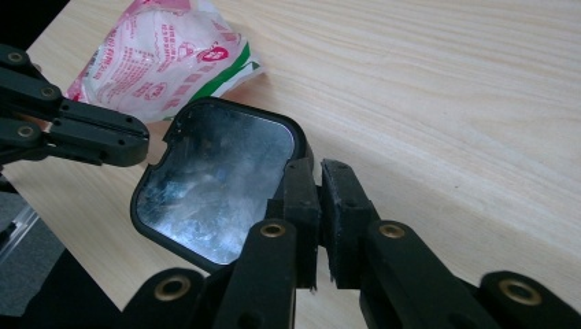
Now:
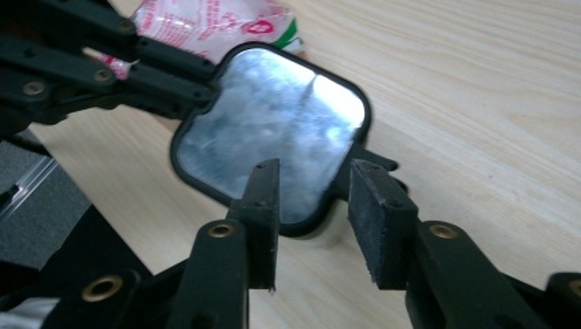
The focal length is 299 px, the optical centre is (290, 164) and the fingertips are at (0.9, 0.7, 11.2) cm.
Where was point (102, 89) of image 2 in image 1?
[25, 144]
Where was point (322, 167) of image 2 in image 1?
[256, 204]
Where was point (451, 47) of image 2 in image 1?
[409, 56]
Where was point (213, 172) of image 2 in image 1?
[163, 221]
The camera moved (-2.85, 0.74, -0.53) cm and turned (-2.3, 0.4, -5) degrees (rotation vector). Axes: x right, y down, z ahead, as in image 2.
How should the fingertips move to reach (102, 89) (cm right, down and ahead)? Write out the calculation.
Match in image 1: (25, 144)
Lens distortion: small
Without the rotation = (25, 144) rotated by (2.3, -0.4, 5) degrees = (23, 108)
Shift in x = 23 - 102 = -79 px
Pixels from centre = 23 - 290 = -267 px
Depth = (focal length * move right - pixels from centre * move ahead) / shift = (299 * (-2.85) - (-267) * (-0.53)) / (-79) = (-852.15 - 141.51) / (-79) = -993.66 / (-79) = 12.6 cm
Right of the camera = (x - centre x) * depth / focal length = (102 - 290) * 12.6 / 299 = -7.9 cm
Down from the camera = (y - centre y) * depth / focal length = (89 - 164) * 12.6 / 299 = -3.2 cm
From the fingertips = (right, down, depth) - fingertips = (-7.9, -3.2, 12.6) - (0.9, 0.7, 11.2) = (-8.8, -3.9, 1.4) cm
Between the fingers? no
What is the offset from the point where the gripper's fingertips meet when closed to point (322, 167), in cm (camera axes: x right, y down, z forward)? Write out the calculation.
Match in image 1: (256, 204)
Lens distortion: small
Without the rotation = (256, 204) rotated by (2.3, -0.4, 5) degrees = (251, 189)
Shift in x = 251 - 322 = -71 px
Pixels from centre = 251 - 290 = -39 px
Depth = (focal length * move right - pixels from centre * move ahead) / shift = (299 * (-2.85) - (-39) * (-0.53)) / (-71) = (-852.15 - 20.67) / (-71) = -872.82 / (-71) = 12.3 cm
Right of the camera = (x - centre x) * depth / focal length = (322 - 290) * 12.3 / 299 = 1.3 cm
Down from the camera = (y - centre y) * depth / focal length = (167 - 164) * 12.3 / 299 = 0.1 cm
From the fingertips = (right, down, depth) - fingertips = (1.3, 0.1, 12.3) - (0.9, 0.7, 11.2) = (0.4, -0.6, 1.1) cm
Between the fingers? maybe
